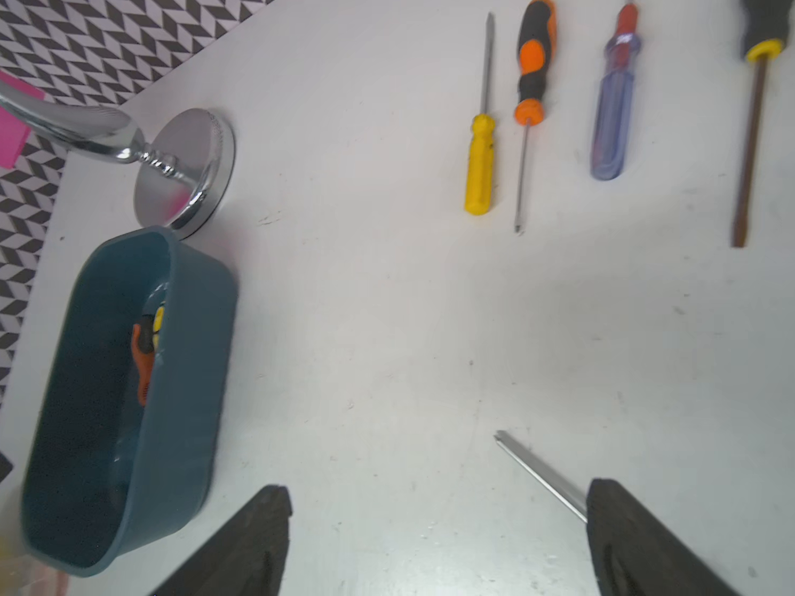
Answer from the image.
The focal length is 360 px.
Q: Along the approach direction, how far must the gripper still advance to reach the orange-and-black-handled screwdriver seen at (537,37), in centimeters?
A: 21.2 cm
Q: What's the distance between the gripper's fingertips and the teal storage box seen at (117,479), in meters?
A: 0.397 m
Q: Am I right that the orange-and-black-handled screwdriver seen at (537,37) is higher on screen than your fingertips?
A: Yes
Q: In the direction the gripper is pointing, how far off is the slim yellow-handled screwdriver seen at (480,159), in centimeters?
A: 18.8 cm
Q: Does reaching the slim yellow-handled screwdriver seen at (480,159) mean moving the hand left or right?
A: Right
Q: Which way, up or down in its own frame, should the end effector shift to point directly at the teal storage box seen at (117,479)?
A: Down
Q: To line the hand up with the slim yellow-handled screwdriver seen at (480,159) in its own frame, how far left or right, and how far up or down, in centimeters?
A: Right 3.8 cm, up 5.4 cm
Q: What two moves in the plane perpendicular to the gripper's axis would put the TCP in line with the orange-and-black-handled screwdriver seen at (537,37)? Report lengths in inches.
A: Right 2.8 in, up 4.8 in
